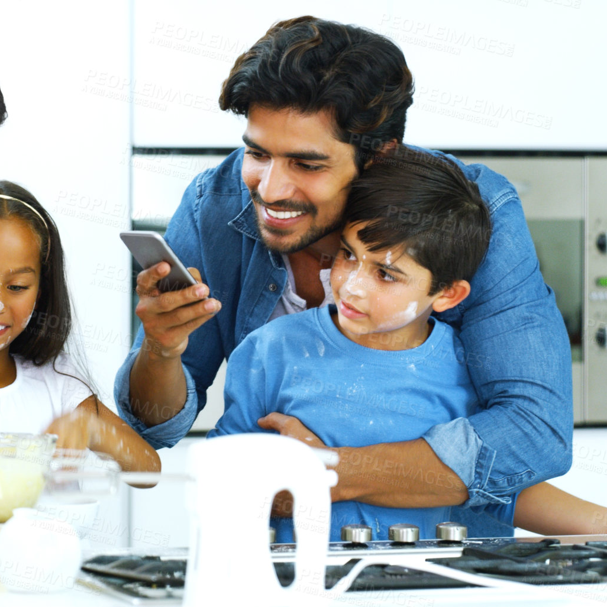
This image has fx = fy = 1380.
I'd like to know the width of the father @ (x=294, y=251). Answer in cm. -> 47.8 centimetres
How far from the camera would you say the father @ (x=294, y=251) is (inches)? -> 61.4 inches
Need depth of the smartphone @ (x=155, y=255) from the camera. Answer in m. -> 1.403 metres
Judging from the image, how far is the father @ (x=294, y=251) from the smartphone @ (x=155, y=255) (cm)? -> 22.4 centimetres
